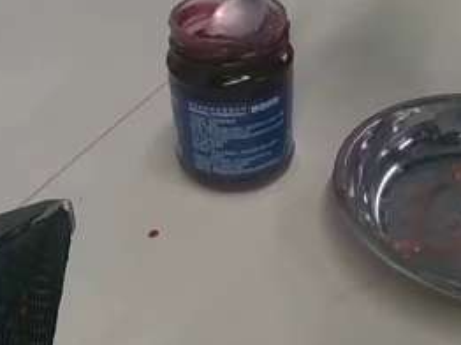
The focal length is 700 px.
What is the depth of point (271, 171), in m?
0.322
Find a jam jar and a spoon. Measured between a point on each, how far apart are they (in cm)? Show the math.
Jam jar: pixel (229, 83), depth ≈ 28.8 cm
Spoon: pixel (241, 14), depth ≈ 29.6 cm
Difference in the image plane ≈ 3.1 cm
Depth difference = 29.6 - 28.8 = 0.8 cm
Straight-line distance = √(difference in the image plane² + depth difference²) = √(3.1² + 0.8²) = 3.2 cm
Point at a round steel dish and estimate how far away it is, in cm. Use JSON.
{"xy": [449, 182], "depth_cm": 31.9}
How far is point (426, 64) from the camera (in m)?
0.412
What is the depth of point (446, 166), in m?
0.325
